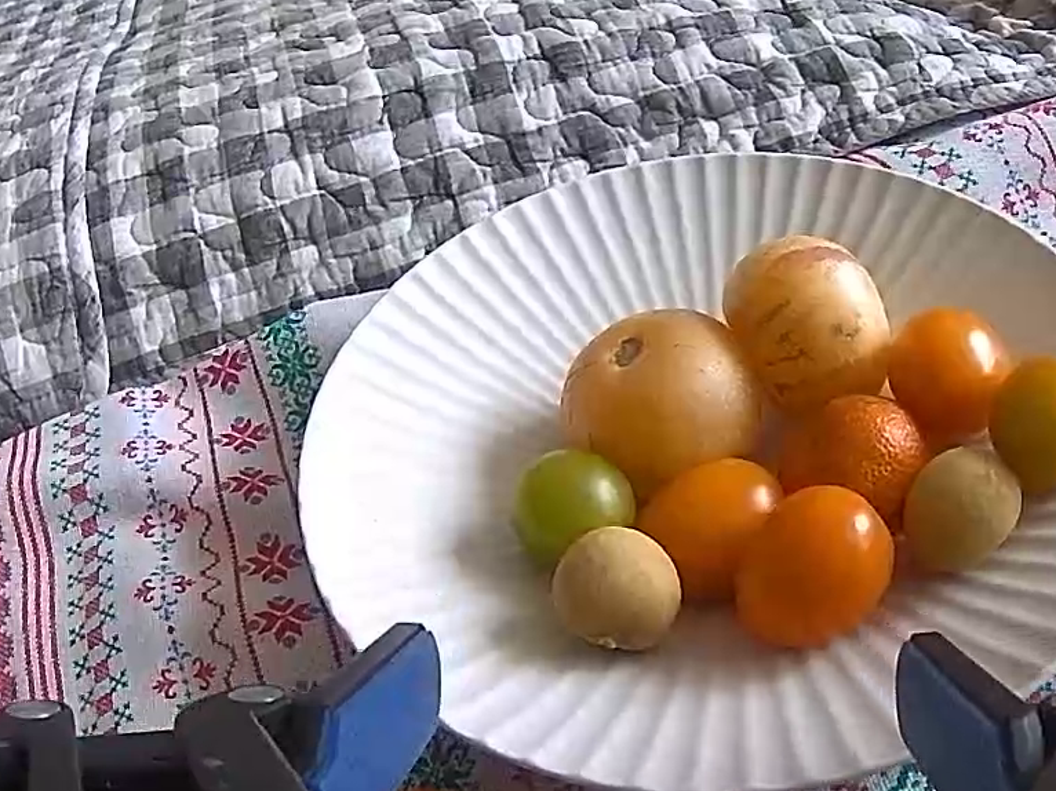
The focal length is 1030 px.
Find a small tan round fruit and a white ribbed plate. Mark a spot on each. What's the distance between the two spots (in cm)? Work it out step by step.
Small tan round fruit: pixel (618, 590), depth ≈ 21.3 cm
White ribbed plate: pixel (426, 422), depth ≈ 27.0 cm
Gap across the image ≈ 6.4 cm
Depth gap = 27.0 − 21.3 = 5.7 cm
Straight-line distance = √(gap across the image² + depth gap²) = √(6.4² + 5.7²) = 8.6 cm
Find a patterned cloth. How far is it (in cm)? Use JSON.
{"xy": [113, 565], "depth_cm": 26.2}
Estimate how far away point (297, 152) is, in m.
0.34
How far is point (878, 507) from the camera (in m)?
0.23
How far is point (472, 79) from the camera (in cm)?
35.9
